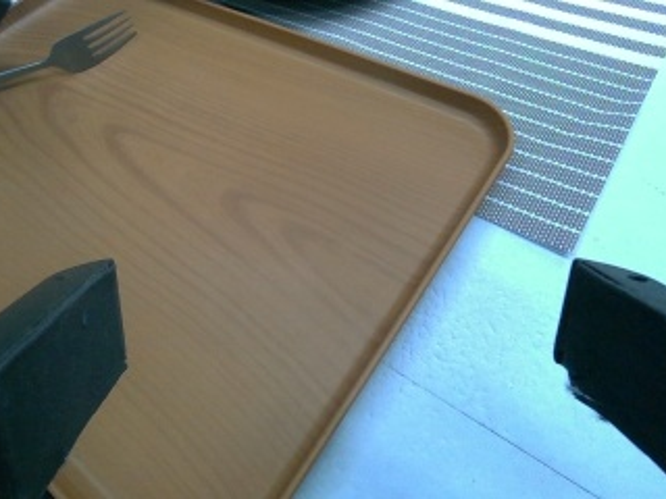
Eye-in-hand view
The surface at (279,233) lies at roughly 8.8 in from the camera.
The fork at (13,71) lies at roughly 11.6 in from the camera.
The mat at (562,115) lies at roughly 10.3 in from the camera.
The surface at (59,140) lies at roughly 10.4 in from the camera.
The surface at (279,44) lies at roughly 11.7 in from the camera.
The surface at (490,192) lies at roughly 9.3 in from the camera.
